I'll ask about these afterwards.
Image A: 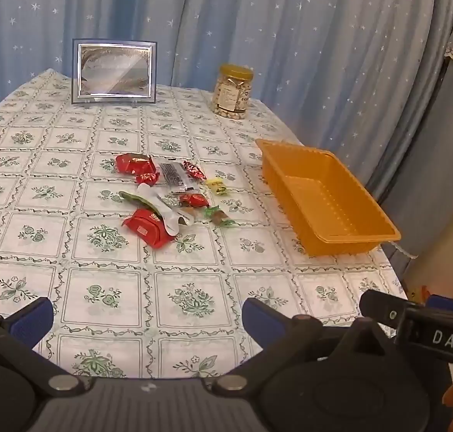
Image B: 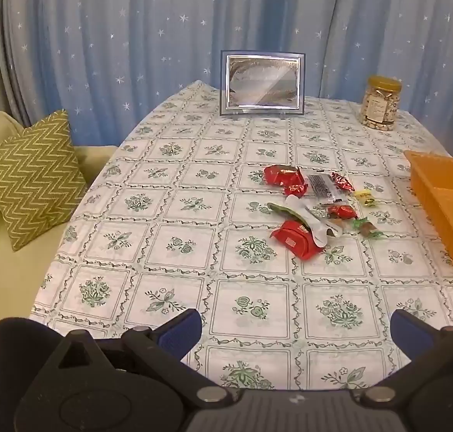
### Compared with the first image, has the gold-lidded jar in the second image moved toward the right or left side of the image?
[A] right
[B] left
A

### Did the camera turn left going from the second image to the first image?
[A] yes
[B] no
B

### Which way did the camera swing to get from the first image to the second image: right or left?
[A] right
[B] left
B

